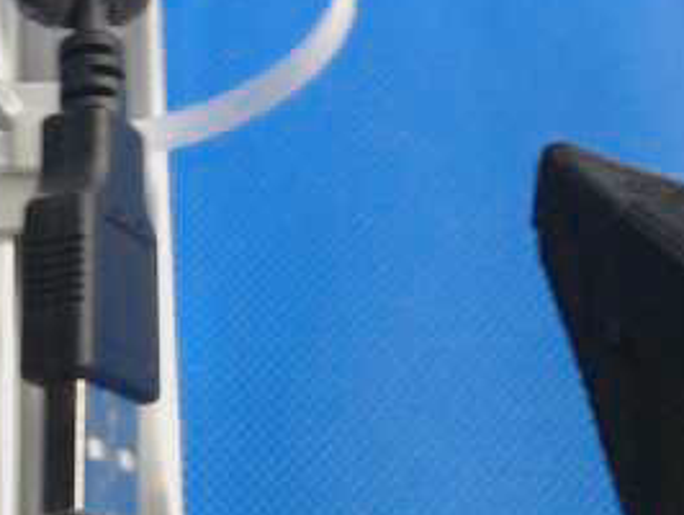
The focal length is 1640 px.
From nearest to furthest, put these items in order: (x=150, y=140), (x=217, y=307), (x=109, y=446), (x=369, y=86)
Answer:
(x=109, y=446) < (x=150, y=140) < (x=217, y=307) < (x=369, y=86)

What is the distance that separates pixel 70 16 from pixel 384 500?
0.262 feet

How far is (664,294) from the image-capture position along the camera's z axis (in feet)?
0.404

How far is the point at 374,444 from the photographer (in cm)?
21.9

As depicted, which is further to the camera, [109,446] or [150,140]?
[150,140]

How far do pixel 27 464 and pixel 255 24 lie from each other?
0.087m

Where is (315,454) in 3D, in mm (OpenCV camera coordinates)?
(-4, 26, 217)

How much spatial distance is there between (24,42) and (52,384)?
0.074 metres

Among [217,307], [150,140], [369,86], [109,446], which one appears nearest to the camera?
[109,446]

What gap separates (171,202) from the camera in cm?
22.9

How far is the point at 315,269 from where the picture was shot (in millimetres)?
229

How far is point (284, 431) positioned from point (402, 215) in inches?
1.51

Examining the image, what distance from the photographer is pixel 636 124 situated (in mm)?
253

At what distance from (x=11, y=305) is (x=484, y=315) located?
70 mm

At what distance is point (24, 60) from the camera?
0.204 meters

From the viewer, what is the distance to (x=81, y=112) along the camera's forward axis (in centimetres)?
16.1

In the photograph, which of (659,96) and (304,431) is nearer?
(304,431)

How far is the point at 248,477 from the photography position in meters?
0.213

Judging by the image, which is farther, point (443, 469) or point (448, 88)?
point (448, 88)

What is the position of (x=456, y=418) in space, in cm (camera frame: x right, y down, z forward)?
(1.5, 2.1, 22.4)

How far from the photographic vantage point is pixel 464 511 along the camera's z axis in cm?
21.8

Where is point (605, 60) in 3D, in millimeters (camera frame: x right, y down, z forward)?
(41, -31, 258)
